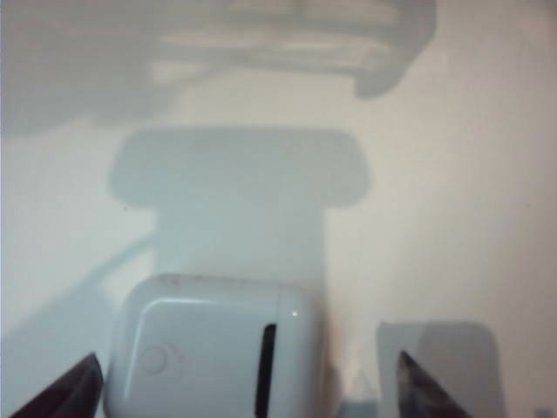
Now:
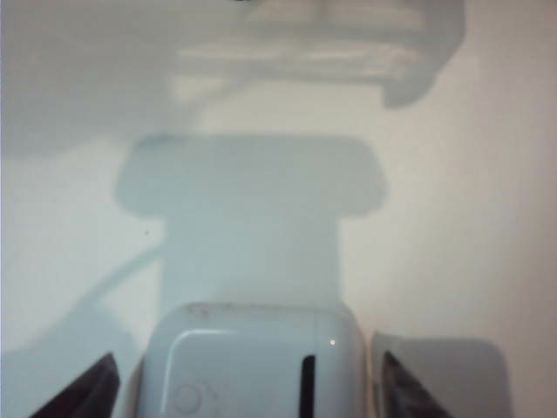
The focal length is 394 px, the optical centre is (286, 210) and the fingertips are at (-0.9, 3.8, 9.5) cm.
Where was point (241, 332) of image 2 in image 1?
[208, 301]
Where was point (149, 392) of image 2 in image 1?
[120, 353]
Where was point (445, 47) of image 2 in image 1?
[416, 42]
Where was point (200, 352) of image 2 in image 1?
[168, 319]
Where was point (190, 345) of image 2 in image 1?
[160, 312]
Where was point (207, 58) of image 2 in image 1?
[186, 45]
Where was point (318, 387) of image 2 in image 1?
[277, 353]
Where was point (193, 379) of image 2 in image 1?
[161, 342]
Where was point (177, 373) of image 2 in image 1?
[146, 337]
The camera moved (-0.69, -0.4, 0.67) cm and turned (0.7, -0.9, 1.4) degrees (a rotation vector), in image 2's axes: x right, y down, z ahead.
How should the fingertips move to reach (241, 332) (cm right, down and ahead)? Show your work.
Match in image 1: (208, 301)
Lens distortion: small
Corrected for the turn = (208, 301) rotated by (-0.7, 0.9, -1.4) degrees = (216, 308)
Parallax in x = 216 - 241 = -25 px
Pixels from centre = 216 - 286 = -70 px
Depth = (focal length · move right - pixels from centre · move ahead) / parallax = (394 · (-0.69) - (-70) · 0.67) / (-25) = (-271.86 - (-46.9)) / (-25) = -224.96 / (-25) = 9.0 cm
Right of the camera = (x - centre x) · depth / focal length = (241 - 286) · 9.0 / 394 = -1.0 cm
Down from the camera = (y - centre y) · depth / focal length = (332 - 210) · 9.0 / 394 = 2.8 cm
Offset = (right, down, depth) - fingertips = (-1.0, 2.8, 9.0) - (-0.9, 3.8, 9.5) = (-0.1, -1.0, -0.5) cm
If I closed now, would that point be between the fingertips? maybe
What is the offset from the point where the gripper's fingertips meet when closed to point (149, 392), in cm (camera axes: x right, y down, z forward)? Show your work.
Match in image 1: (120, 353)
Lens distortion: small
Corrected for the turn = (120, 353) rotated by (-0.7, 0.9, -1.4) degrees = (130, 361)
Parallax in y = 361 - 392 = -31 px
Pixels from centre = 361 - 210 = 151 px
Depth = (focal length · move down - pixels from centre · move ahead) / parallax = (394 · (-0.4) - 151 · 0.67) / (-31) = (-157.6 - 101.17) / (-31) = -258.77 / (-31) = 8.3 cm
Right of the camera = (x - centre x) · depth / focal length = (149 - 286) · 8.3 / 394 = -2.9 cm
Down from the camera = (y - centre y) · depth / focal length = (392 - 210) · 8.3 / 394 = 3.8 cm
Offset = (right, down, depth) - fingertips = (-2.9, 3.8, 8.3) - (-0.9, 3.8, 9.5) = (-2.0, 0.0, -1.2) cm
If I closed now, would that point be between the fingertips? yes
